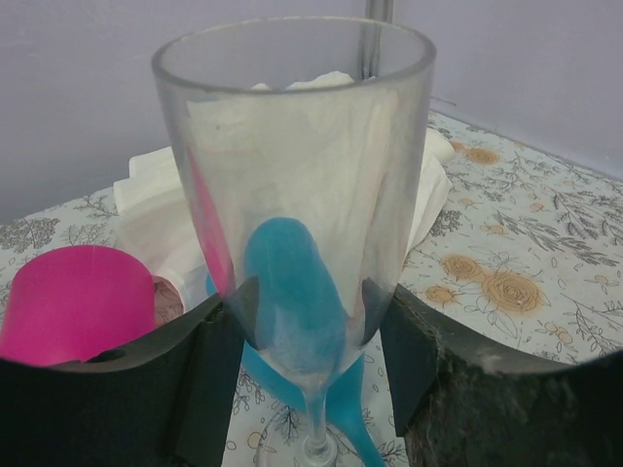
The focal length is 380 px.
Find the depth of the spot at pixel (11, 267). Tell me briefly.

The spot at pixel (11, 267) sits 33.1 cm from the camera.

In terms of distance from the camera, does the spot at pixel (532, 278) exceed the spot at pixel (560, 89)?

No

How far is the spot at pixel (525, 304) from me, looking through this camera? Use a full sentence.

Along the camera's viewing axis, the spot at pixel (525, 304) is 28.5 cm out.

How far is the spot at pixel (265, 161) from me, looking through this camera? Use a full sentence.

Looking through the camera, the spot at pixel (265, 161) is about 6.8 cm away.

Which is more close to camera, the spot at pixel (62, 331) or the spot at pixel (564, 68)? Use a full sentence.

The nearer to the camera, of the spot at pixel (62, 331) and the spot at pixel (564, 68), is the spot at pixel (62, 331).

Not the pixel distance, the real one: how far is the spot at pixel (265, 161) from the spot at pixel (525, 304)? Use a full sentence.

Measured point to point, the spot at pixel (265, 161) and the spot at pixel (525, 304) are 28.1 cm apart.

